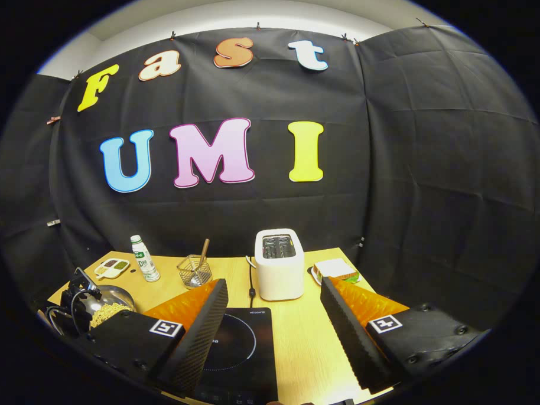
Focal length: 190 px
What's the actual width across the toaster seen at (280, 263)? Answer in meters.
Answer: My estimate is 0.114 meters.
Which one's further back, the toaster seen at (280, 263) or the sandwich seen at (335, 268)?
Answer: My answer is the sandwich.
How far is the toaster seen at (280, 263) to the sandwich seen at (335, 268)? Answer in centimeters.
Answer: About 19.9 centimeters apart.
